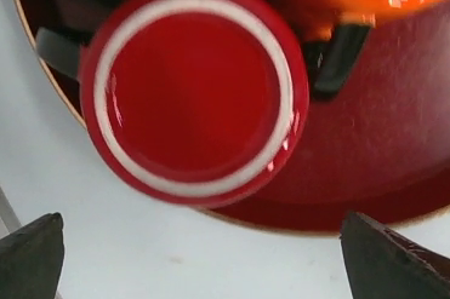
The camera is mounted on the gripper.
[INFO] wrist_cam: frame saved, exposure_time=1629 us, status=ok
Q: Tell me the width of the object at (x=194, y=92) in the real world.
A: Something like 0.078 m.
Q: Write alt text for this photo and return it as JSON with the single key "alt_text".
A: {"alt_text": "Close-up from a gripper camera of a red round object with a pale ring, in a dark red container on a white surface"}
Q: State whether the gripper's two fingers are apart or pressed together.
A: The gripper's two fingers are apart.
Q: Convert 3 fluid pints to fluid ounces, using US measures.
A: 48 US fluid ounces
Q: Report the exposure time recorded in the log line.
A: The exposure time recorded is 1629 us.
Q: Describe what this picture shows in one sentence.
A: A glossy red round item with a pale ring on it sits in a larger dark red round container on a white surface, with part of something orange at the top and two dark gripper fingers at the bottom.
